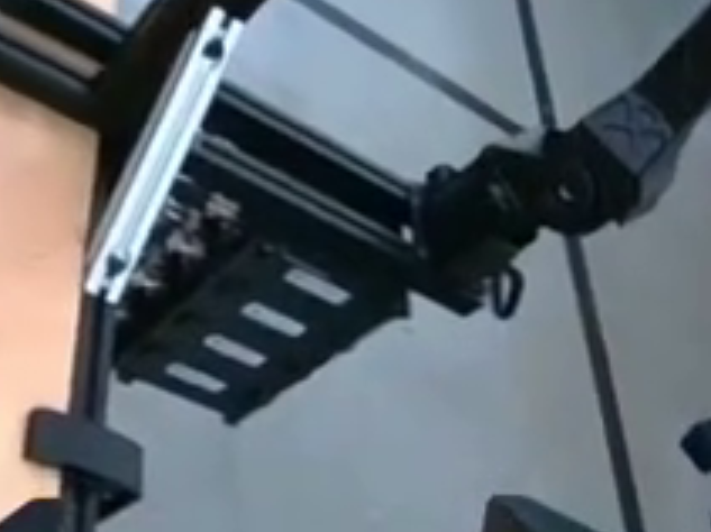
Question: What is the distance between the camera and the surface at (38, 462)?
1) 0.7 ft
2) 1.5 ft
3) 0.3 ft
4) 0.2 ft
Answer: 2

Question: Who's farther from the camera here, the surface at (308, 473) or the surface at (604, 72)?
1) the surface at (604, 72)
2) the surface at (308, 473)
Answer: 1

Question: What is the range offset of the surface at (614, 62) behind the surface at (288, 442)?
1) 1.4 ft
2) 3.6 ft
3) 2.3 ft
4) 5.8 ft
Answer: 4

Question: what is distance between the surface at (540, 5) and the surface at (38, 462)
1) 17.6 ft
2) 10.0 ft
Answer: 2

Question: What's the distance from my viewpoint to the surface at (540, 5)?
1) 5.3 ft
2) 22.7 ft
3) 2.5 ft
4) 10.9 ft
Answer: 4

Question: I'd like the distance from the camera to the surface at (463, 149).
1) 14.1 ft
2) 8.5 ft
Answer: 2

